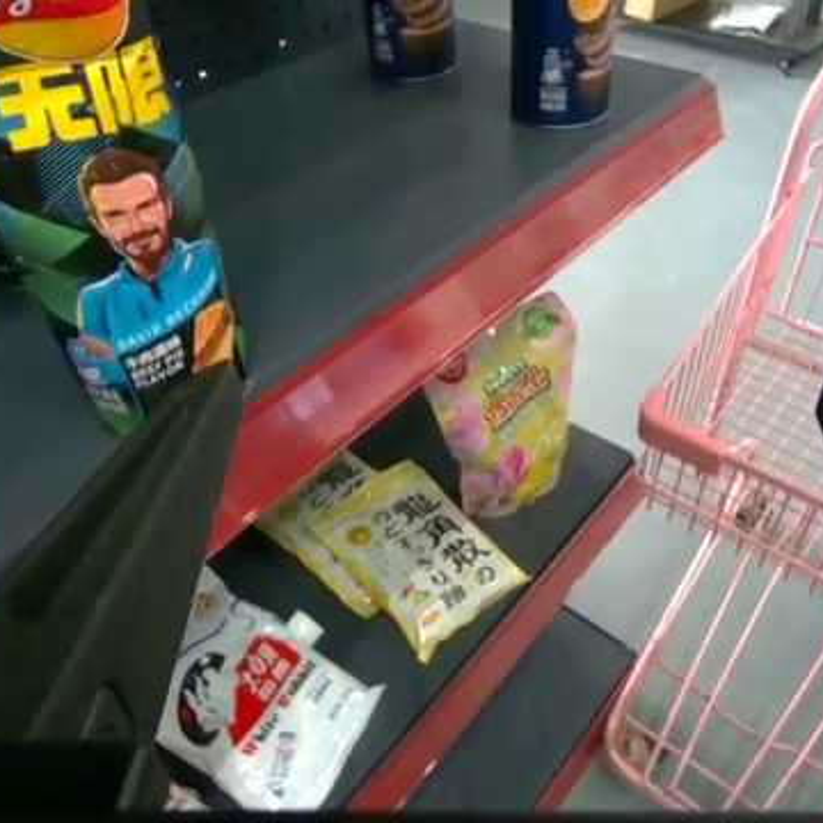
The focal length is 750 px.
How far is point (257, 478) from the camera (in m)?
0.315
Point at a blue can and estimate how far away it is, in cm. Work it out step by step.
Position in the image: (574, 37)
Edges: (513, 64), (611, 64)
Apparent size = 611 - 513 = 98 px
Actual size ≈ 6.1 cm
Distance = focal length · actual size / apparent size = 750 · 6.1 / 98 = 46.7 cm
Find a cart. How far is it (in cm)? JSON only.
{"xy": [796, 696], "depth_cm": 110.5}
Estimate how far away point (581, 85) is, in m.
0.466
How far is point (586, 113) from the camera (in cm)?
47.9
